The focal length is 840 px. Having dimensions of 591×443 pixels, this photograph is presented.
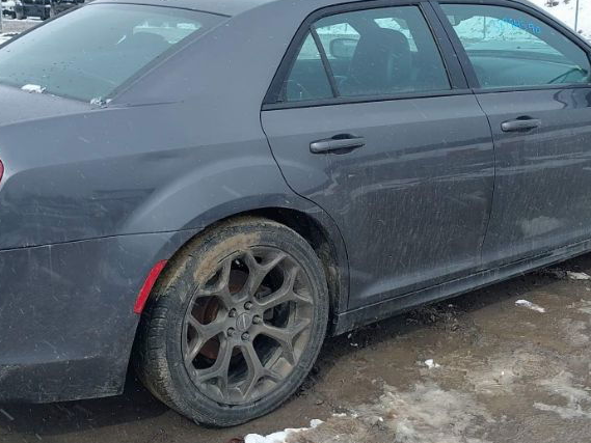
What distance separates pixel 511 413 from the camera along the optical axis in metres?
3.22

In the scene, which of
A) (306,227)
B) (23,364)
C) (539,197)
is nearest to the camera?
(23,364)

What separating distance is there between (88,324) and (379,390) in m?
1.27

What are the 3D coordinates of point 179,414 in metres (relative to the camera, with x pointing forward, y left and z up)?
(3.15, 0.43, -0.72)

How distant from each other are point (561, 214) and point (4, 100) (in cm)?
261

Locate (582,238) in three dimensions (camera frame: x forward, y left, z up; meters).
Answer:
(4.27, -1.46, -0.08)

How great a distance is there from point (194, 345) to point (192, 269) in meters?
0.29

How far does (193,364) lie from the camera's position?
9.87 ft

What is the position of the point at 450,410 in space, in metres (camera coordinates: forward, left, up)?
(3.24, -0.59, -0.72)

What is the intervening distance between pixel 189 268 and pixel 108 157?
1.51 feet

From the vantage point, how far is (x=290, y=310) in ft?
10.5

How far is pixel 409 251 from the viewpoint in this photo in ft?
11.4

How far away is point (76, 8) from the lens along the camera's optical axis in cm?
396

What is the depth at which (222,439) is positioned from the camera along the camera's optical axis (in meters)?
3.03

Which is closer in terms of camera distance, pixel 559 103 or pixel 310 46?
pixel 310 46

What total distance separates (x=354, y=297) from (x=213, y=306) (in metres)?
0.64

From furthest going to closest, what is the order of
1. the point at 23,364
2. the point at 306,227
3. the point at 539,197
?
the point at 539,197 > the point at 306,227 > the point at 23,364

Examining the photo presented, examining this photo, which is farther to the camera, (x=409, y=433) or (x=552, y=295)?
(x=552, y=295)

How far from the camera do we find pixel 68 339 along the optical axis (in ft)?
8.74

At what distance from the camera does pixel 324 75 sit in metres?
3.27

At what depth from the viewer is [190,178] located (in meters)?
2.78

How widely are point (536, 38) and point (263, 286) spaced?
2.05m

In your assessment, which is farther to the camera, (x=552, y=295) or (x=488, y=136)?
(x=552, y=295)
